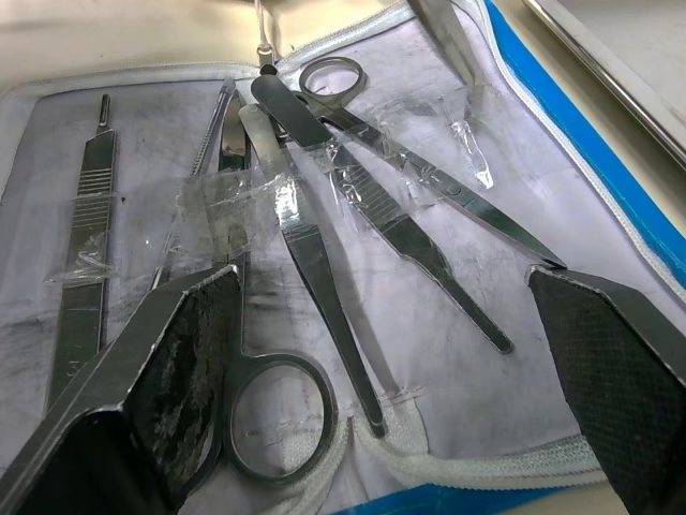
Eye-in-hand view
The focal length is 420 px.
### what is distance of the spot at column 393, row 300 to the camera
Estimated at 105mm.

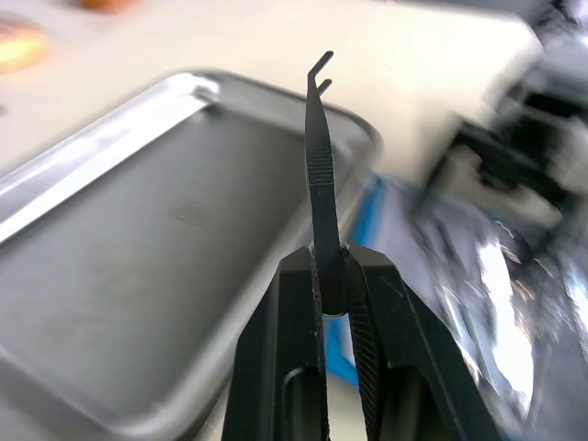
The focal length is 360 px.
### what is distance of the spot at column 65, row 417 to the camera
Estimated at 167mm.

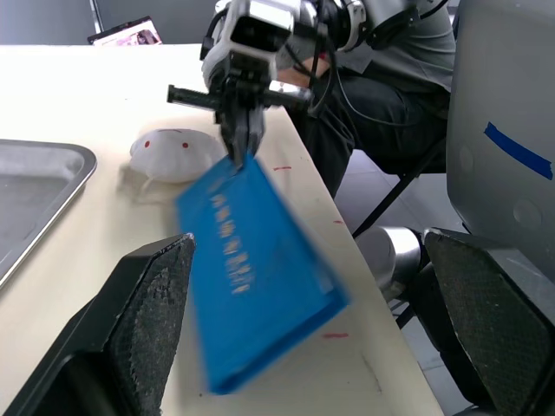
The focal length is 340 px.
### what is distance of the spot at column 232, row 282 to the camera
Estimated at 208mm.

